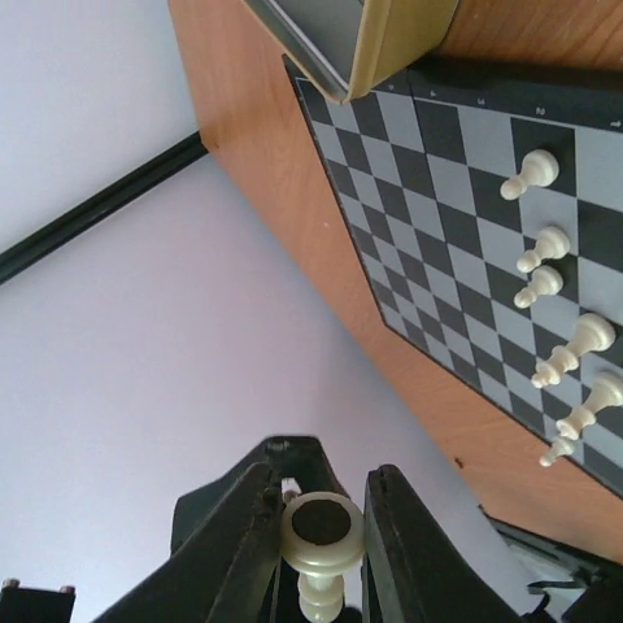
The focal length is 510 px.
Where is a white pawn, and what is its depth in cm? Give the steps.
Position in the image: (540, 168)
Endpoints: (502, 187), (556, 160)
Span in the image = sqrt((556 - 502)**2 + (187 - 160)**2) = 60 px
True span ~ 2.4 cm
Distance from the camera = focal length * true span / span in the image = 510 * 2.4 / 60 = 20.4 cm
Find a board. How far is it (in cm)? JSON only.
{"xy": [419, 155], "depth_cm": 28.8}
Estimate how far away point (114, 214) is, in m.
0.818
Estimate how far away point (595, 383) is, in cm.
26.6
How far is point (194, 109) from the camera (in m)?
0.779
